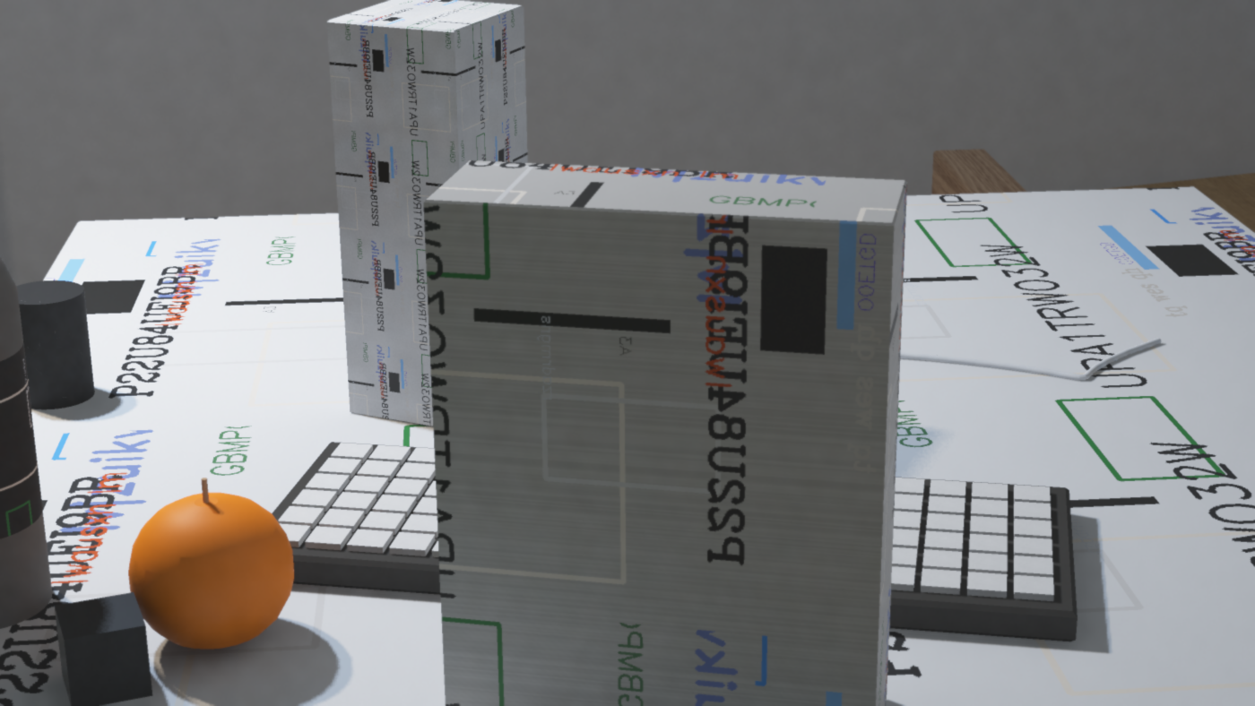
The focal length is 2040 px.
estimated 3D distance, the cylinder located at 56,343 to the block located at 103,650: 331 mm.
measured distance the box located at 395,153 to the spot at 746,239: 373 mm.
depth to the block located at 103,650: 782 mm.
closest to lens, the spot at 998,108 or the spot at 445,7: The spot at 445,7.
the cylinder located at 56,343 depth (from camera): 1074 mm.
